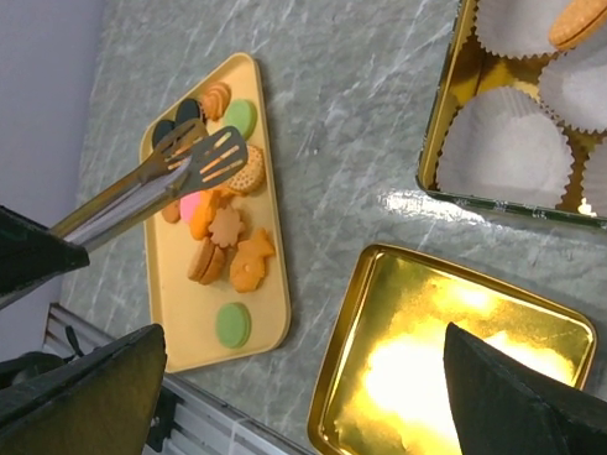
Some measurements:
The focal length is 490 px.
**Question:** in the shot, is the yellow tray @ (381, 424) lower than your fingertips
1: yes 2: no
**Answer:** 1

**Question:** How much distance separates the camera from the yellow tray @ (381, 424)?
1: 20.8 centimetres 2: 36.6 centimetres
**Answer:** 2

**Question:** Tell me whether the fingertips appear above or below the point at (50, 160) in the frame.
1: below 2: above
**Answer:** 1

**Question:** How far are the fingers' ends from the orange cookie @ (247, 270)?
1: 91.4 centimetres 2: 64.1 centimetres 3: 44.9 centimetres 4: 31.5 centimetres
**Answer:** 4

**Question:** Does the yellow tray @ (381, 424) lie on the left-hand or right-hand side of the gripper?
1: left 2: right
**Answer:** 2

